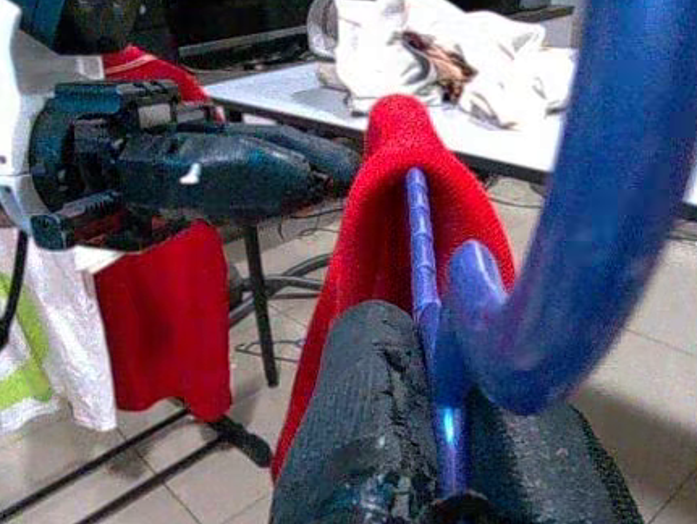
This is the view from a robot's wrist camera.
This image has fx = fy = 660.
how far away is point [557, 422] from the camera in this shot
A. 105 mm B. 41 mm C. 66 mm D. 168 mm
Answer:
C
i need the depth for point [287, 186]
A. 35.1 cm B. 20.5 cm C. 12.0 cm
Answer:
B
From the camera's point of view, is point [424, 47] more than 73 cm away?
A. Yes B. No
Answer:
A
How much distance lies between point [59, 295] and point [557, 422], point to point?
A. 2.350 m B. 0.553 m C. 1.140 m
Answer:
C
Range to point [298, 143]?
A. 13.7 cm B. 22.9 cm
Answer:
B
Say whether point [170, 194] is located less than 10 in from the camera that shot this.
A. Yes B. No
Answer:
A
